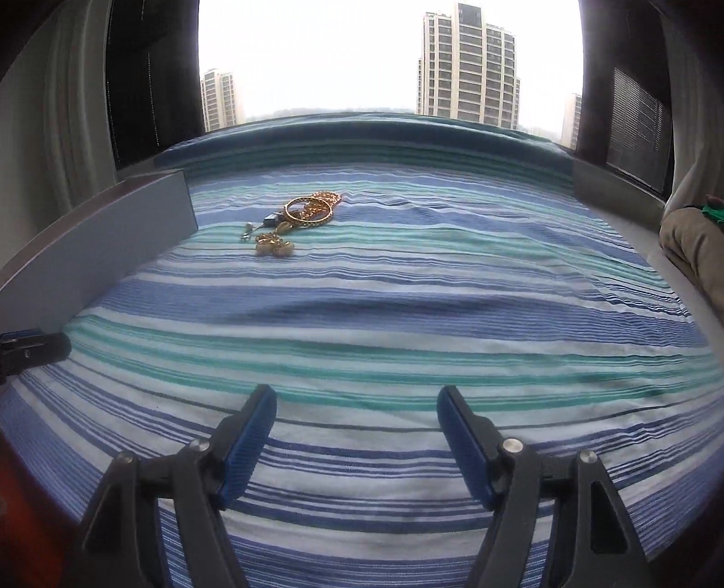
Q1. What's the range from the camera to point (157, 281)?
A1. roughly 26.1 cm

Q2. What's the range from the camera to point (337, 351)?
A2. roughly 18.9 cm

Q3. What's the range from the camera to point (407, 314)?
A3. roughly 21.9 cm

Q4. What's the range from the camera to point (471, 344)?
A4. roughly 19.3 cm

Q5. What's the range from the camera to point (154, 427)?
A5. roughly 13.0 cm

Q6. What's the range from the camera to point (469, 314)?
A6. roughly 21.9 cm

